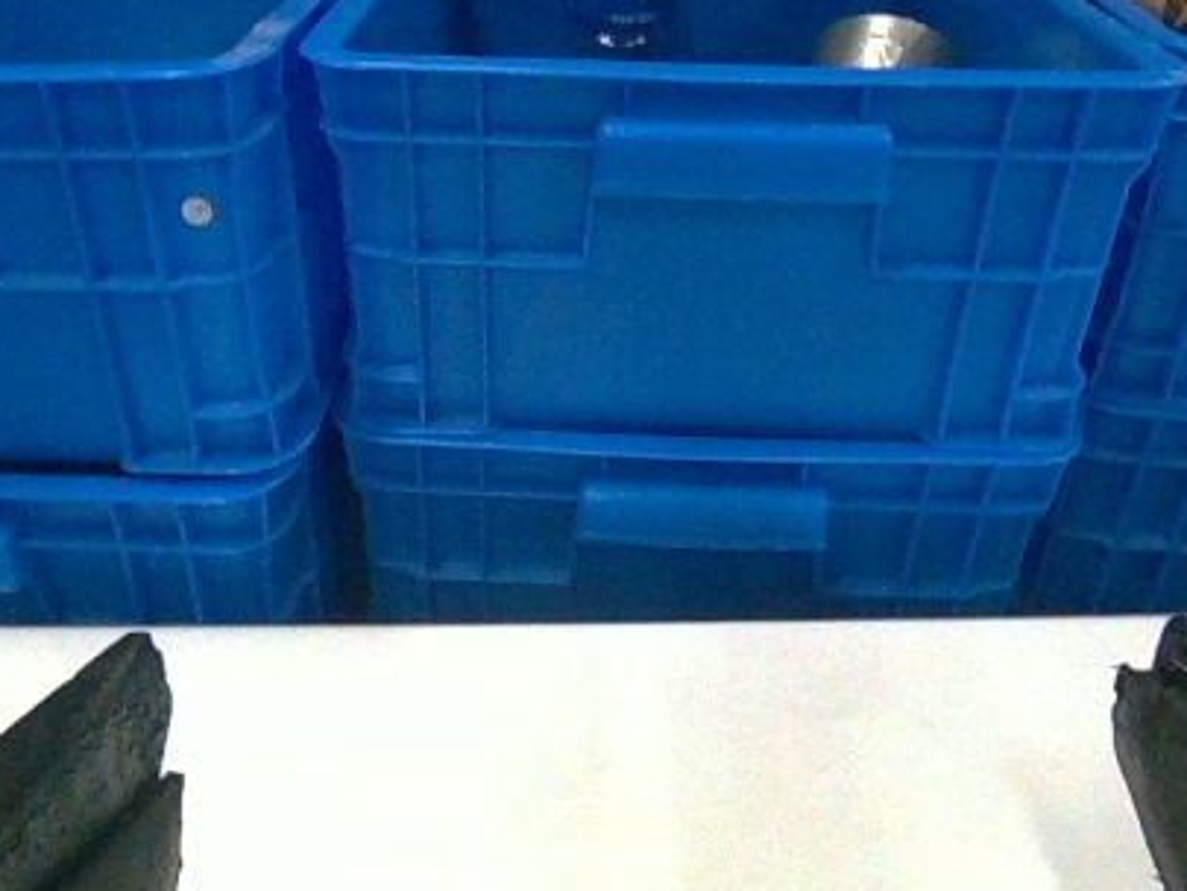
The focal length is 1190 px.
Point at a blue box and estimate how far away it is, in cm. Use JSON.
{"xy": [748, 241], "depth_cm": 44.8}
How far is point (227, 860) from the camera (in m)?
0.381
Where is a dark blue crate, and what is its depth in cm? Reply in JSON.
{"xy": [526, 526], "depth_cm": 52.3}
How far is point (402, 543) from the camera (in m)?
0.535
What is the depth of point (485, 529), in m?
0.524
